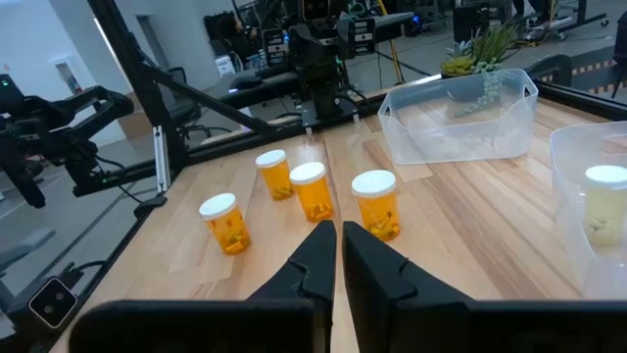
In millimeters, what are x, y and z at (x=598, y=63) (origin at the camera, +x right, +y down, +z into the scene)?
(2627, -1065, 2909)

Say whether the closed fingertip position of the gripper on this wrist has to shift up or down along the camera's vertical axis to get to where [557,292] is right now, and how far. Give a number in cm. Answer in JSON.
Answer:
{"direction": "down", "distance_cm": 7.0}

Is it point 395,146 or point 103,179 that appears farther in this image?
point 103,179

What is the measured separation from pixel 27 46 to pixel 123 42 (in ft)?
14.990

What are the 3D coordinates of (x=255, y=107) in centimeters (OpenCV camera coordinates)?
(-20.5, -25.1, 112.2)

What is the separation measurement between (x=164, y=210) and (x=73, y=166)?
0.320m

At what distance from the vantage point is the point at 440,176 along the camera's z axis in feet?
1.405

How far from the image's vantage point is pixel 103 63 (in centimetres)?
425.6

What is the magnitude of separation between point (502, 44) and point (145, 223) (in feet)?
2.323

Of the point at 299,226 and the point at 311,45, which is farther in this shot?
the point at 311,45

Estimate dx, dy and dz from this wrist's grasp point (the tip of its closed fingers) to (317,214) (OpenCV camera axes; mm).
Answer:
(-5, 27, 300)

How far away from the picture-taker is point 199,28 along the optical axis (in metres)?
4.197

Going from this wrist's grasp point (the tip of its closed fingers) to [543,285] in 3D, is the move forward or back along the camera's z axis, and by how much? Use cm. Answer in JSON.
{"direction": "forward", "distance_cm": 14.4}

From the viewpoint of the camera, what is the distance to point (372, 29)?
0.521 m

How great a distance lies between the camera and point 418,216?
36.7cm

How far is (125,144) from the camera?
427.6cm

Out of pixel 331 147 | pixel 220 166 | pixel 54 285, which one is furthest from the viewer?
pixel 220 166

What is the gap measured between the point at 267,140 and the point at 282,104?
1.405ft

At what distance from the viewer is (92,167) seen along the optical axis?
73.2cm

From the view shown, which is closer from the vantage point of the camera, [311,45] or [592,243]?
[592,243]

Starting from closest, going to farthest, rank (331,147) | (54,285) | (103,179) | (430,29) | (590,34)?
(54,285), (331,147), (103,179), (590,34), (430,29)

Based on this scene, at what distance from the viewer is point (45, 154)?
2.130 ft

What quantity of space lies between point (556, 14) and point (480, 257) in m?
4.692

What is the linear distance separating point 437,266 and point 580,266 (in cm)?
10.6

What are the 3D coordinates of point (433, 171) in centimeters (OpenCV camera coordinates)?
(16.7, -1.1, 44.2)

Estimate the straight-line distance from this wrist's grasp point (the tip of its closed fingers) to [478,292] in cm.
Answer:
21.3

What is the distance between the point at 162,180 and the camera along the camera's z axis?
0.659 meters
